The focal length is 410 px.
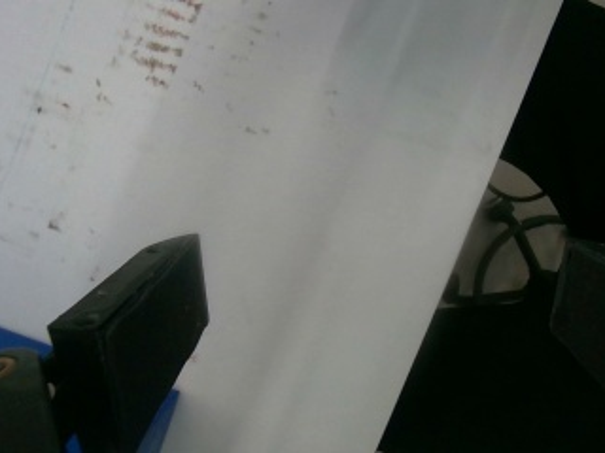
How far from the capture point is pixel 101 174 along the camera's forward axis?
0.278 meters

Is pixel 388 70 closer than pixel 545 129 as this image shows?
Yes

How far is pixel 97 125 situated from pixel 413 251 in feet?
0.751

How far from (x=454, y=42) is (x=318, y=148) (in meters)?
0.128

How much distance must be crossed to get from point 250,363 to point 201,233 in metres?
0.095

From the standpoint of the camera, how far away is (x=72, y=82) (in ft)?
0.908

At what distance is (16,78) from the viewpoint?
0.275 meters

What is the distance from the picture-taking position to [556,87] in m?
0.429

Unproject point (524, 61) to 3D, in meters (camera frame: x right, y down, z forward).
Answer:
(0.165, -0.123, 0.291)

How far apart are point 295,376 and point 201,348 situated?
0.220ft

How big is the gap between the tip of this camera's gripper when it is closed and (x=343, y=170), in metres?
0.180

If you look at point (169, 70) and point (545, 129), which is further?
point (545, 129)

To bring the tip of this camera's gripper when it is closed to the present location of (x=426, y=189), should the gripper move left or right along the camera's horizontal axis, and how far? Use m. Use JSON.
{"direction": "right", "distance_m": 0.069}

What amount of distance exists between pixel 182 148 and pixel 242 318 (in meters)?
0.121

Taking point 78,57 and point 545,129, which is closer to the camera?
point 78,57

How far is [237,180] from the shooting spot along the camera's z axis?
282mm

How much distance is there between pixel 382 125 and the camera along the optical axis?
28.7 centimetres

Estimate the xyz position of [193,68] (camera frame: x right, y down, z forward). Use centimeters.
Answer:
(-7.2, -10.6, 28.0)

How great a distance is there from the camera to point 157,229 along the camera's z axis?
0.279 metres

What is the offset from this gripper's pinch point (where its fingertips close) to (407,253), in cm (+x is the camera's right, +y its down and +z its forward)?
(5.5, 1.3, 17.6)

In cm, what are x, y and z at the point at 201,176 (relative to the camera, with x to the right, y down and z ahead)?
(-6.7, -3.4, 28.1)

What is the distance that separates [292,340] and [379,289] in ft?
0.230

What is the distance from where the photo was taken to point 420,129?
288 millimetres

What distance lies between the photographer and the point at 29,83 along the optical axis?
27.6 cm

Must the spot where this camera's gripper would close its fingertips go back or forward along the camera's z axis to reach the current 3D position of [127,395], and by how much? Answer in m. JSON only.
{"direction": "back", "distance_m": 0.041}
